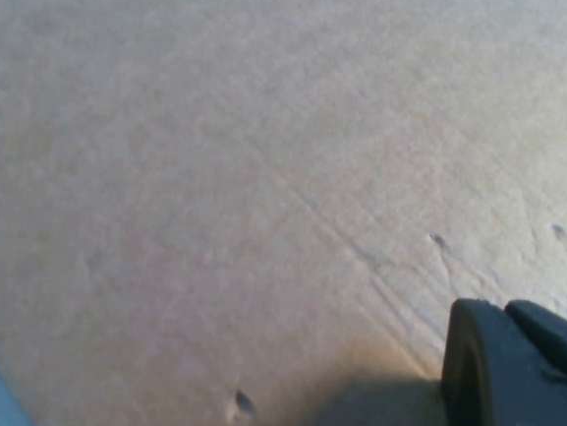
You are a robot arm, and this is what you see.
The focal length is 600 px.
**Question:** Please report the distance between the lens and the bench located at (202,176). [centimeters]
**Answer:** Somewhere near 10.7 centimeters.

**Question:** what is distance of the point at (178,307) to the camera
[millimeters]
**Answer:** 91 millimeters, roughly.

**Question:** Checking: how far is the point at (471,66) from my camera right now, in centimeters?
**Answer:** Roughly 14.9 centimeters.

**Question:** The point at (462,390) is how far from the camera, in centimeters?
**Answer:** The depth is 9.6 centimeters.

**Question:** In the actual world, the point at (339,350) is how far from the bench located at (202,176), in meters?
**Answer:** I get 0.039 meters.

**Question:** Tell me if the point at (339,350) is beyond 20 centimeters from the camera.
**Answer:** No

